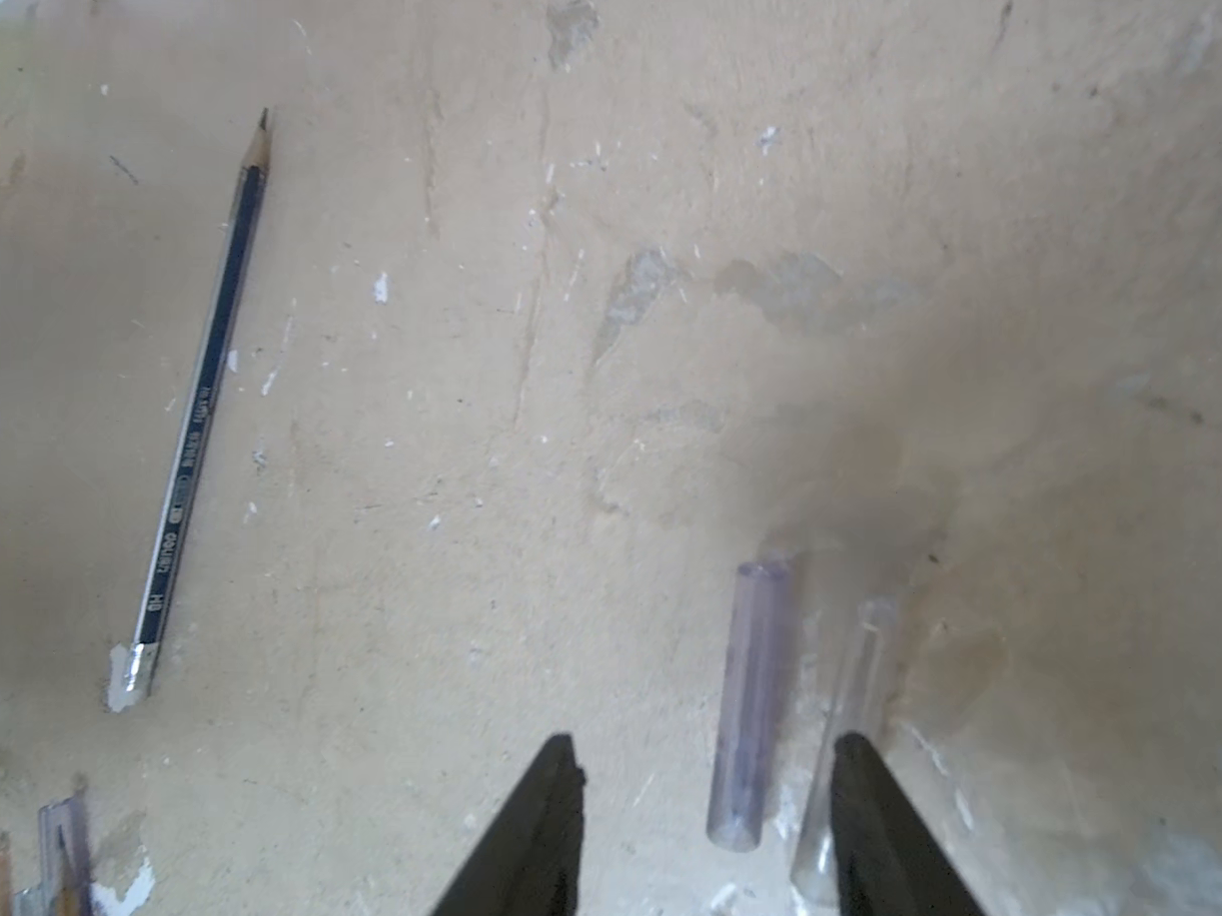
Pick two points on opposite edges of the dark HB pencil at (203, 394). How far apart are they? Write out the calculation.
Physical span ~ 18.5 cm
Opposite edges: (123, 708), (269, 140)
Span in the image = sqrt((269 - 123)**2 + (708 - 140)**2) = 586 px
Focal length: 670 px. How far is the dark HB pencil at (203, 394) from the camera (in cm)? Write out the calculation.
Depth = focal length * physical span / span in the image = 670 * 18.5 / 586 = 21.2 cm
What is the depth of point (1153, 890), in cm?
10.1
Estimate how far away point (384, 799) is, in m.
0.171
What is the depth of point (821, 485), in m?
0.130
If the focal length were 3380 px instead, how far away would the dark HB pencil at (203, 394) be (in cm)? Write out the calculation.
Depth = focal length * physical span / span in the image = 3380 * 18.5 / 586 = 106.7 cm
